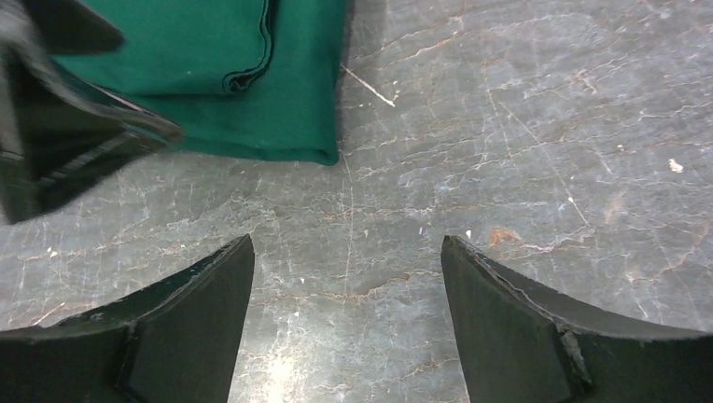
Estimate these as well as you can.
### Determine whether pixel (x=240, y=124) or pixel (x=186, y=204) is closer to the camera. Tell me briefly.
Pixel (x=240, y=124) is in front.

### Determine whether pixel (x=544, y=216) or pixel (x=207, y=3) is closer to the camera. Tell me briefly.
Pixel (x=544, y=216) is in front.

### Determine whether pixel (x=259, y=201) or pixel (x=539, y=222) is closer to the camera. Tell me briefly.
Pixel (x=539, y=222) is in front.

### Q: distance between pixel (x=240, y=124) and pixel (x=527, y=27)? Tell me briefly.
Close to 0.244 m.

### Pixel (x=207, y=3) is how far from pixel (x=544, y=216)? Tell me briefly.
They're about 0.332 m apart.

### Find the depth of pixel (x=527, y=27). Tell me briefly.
Estimated at 0.330 m.

